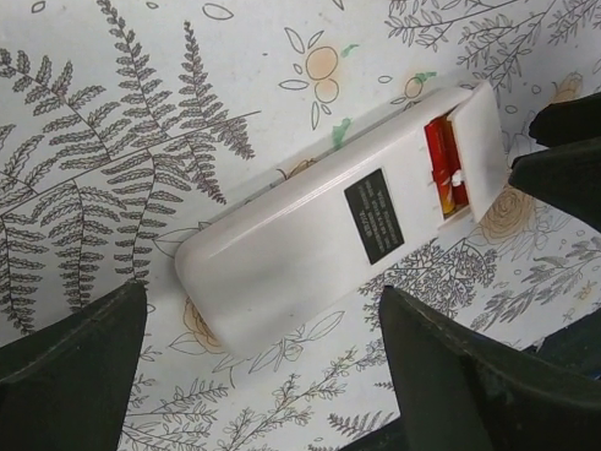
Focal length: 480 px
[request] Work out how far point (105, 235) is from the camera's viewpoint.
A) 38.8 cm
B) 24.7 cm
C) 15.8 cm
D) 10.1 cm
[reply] C
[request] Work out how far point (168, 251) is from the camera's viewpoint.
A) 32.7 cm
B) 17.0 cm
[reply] B
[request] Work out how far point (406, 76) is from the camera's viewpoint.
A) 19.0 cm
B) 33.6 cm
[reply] A
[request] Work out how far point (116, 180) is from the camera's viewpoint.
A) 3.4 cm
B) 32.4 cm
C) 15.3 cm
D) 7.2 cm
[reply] C
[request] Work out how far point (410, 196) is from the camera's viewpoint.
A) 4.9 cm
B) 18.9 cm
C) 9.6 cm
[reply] B
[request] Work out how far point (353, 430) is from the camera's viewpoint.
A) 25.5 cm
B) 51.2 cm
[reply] A
